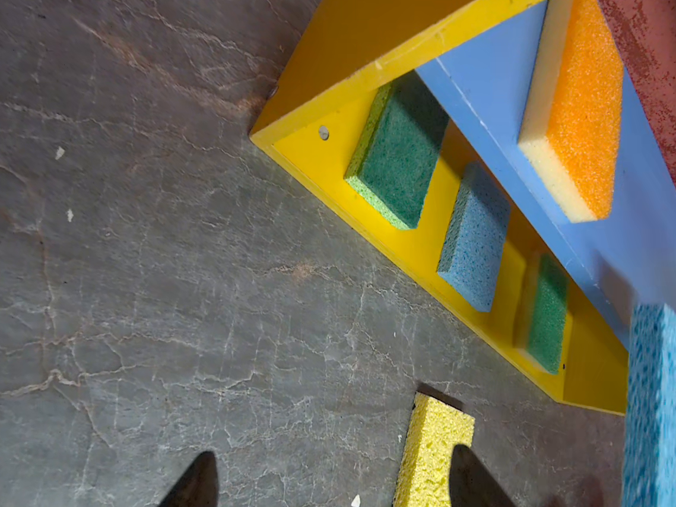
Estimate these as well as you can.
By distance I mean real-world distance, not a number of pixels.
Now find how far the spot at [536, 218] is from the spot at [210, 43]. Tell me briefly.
Straight line: 22.2 centimeters.
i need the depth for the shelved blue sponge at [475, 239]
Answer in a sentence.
I'd estimate 38.7 centimeters.
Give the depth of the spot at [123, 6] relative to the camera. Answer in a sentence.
It's about 21.9 centimeters away.
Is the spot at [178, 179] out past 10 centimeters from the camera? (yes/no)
yes
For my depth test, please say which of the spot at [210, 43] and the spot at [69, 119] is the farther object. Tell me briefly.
The spot at [210, 43], I'd say.
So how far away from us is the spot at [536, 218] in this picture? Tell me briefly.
Close to 22.5 centimeters.
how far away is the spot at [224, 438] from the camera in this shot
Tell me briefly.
Looks like 24.4 centimeters.
